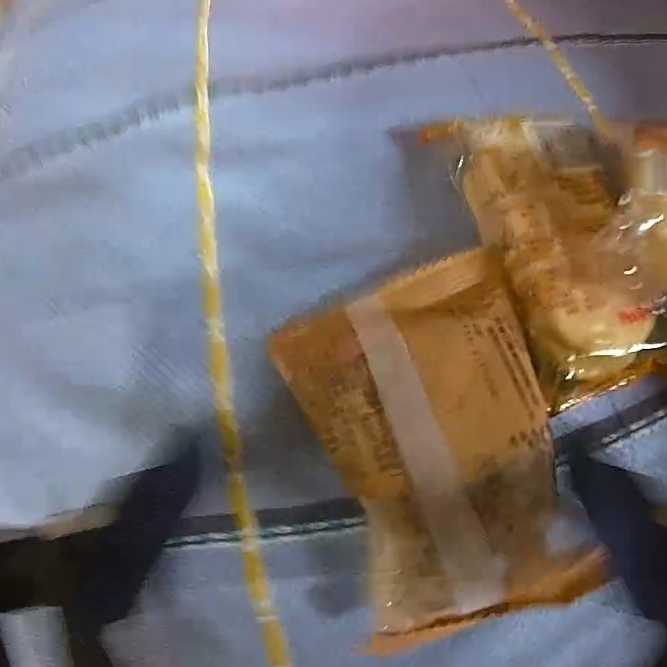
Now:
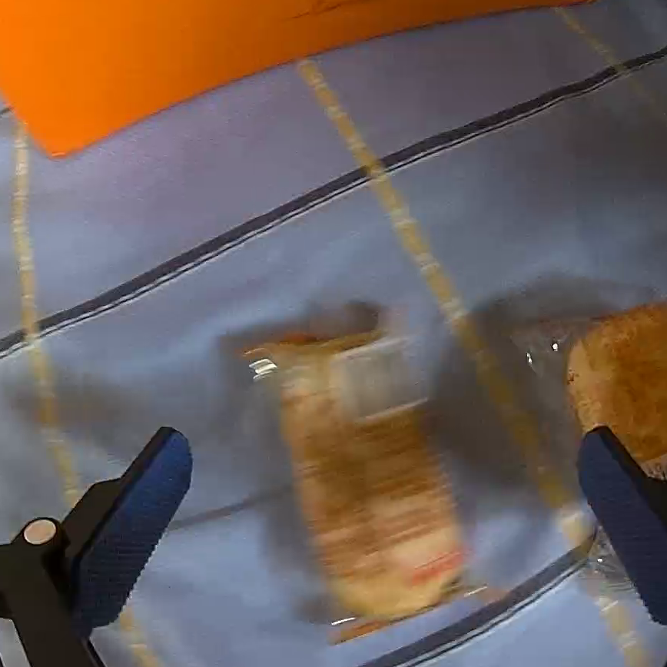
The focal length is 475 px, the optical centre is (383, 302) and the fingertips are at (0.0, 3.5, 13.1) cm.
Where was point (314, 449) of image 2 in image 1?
[514, 187]
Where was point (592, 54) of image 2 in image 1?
out of view
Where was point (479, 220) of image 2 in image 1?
[625, 89]
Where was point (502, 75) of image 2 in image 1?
[640, 15]
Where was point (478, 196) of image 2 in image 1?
[624, 76]
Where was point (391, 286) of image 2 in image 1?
[563, 109]
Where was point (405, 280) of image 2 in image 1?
[575, 109]
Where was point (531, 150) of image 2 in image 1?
[665, 64]
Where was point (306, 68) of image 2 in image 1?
out of view
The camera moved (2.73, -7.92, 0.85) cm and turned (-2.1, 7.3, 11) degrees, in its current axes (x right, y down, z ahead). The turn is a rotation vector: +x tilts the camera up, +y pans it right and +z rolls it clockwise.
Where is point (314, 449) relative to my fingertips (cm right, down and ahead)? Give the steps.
Match in image 1: (514, 187)
Lens distortion: small
Corrected for the turn = (514, 187) rotated by (2.1, -7.3, -11) degrees = (427, 154)
Disparity in y = 154 - 449 = -295 px
Pixels from centre = 154 - 302 = -148 px
Depth = (focal length * move down - pixels from centre * move ahead) / disparity = (475 * (-7.92) - (-148) * 0.85) / (-295) = (-3762 - (-125.8)) / (-295) = -3636.2 / (-295) = 12.3 cm
Right of the camera: about -1.9 cm
Down from the camera: about 4.0 cm
From the fingertips = (right, down, depth) - fingertips = (-1.9, 4.0, 12.3) - (0.0, 3.5, 13.1) = (-1.9, 0.5, -0.8) cm
Would the fingertips close on that exact spot? yes
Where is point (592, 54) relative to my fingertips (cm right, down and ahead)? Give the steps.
Match in image 1: out of view, so can't triangulate
Estimated depth: about 19.7 cm
Right of the camera: about 10.5 cm
Down from the camera: about -12.4 cm
From the fingertips = (right, down, depth) - fingertips = (10.5, -12.4, 19.7) - (0.0, 3.5, 13.1) = (10.5, -15.9, 6.6) cm
Would the fingertips close on that exact spot? no
